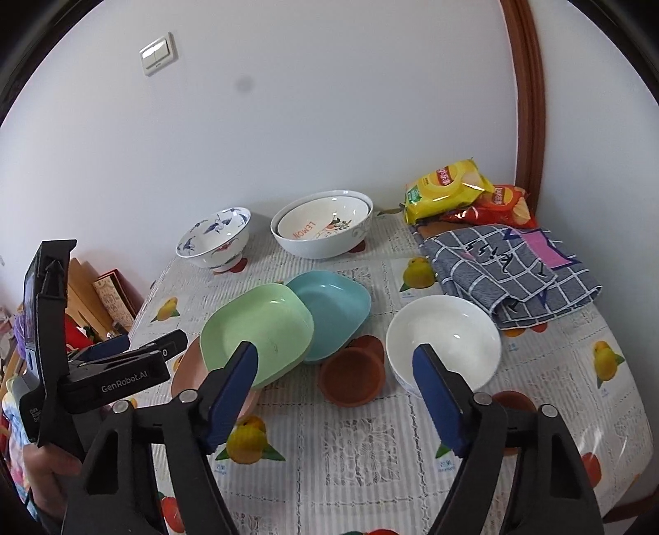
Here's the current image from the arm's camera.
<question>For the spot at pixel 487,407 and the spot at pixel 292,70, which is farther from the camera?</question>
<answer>the spot at pixel 292,70</answer>
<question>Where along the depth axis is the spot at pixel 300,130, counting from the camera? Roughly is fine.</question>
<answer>0.46 metres.</answer>
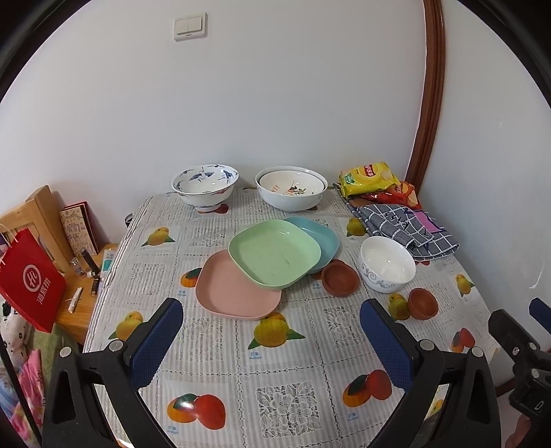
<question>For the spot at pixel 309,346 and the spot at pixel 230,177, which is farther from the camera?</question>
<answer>the spot at pixel 230,177</answer>
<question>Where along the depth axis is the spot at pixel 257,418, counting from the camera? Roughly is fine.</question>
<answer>0.20 metres.</answer>
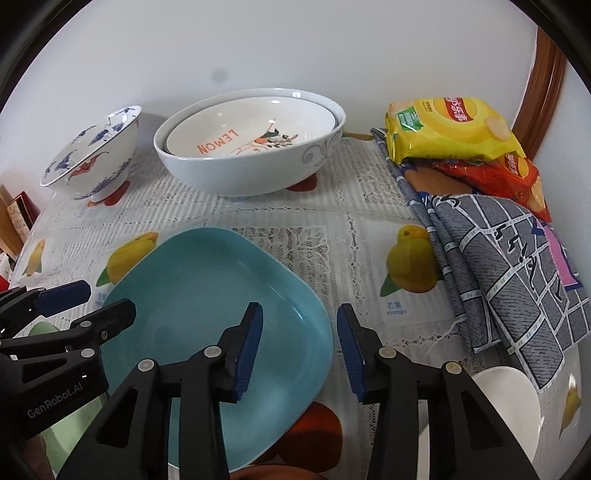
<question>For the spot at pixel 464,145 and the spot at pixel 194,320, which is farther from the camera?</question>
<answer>the spot at pixel 464,145</answer>
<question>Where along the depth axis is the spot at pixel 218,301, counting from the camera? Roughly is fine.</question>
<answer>0.14 metres.</answer>
